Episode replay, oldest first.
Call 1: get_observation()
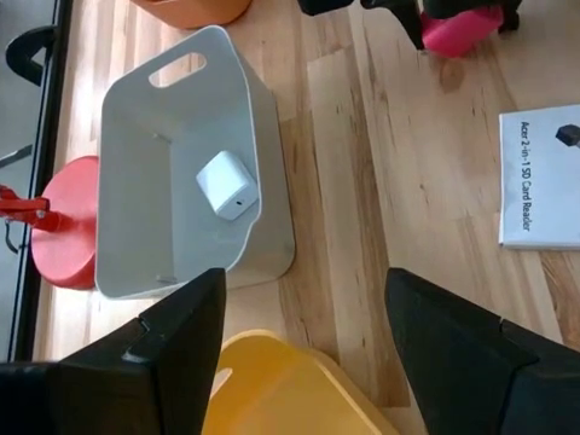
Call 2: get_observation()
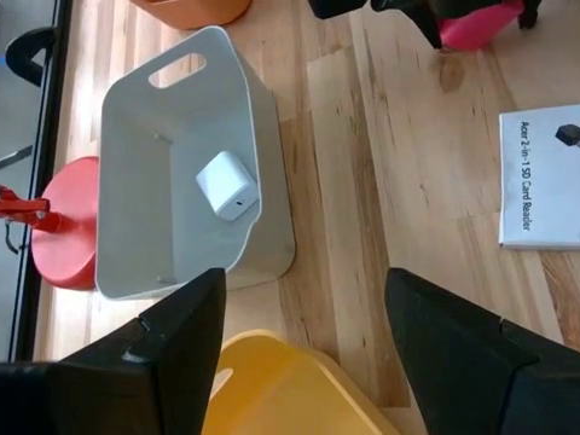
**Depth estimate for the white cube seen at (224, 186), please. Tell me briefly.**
About 32.5 cm.

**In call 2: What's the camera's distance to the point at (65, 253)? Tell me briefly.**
Its depth is about 40.5 cm.

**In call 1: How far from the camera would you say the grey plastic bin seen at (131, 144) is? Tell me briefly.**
The camera is 36.0 cm from the grey plastic bin seen at (131, 144).

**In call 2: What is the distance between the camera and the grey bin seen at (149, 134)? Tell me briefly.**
Approximately 38.3 cm.

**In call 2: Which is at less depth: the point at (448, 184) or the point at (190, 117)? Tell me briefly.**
Going with the point at (448, 184).

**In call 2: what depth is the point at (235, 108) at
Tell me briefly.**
Approximately 37.0 cm.

